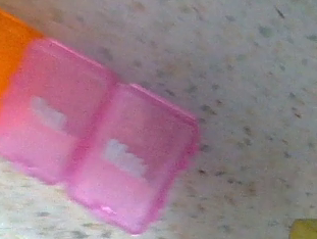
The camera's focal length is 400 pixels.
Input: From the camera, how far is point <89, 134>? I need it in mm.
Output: approximately 117 mm
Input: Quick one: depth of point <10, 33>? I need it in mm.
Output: approximately 117 mm
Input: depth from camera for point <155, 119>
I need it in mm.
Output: approximately 116 mm
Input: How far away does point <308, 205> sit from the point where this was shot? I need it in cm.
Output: approximately 13.8 cm
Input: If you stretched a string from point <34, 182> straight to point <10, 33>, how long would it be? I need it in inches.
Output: approximately 2.2 in
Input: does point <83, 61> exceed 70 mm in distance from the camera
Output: yes
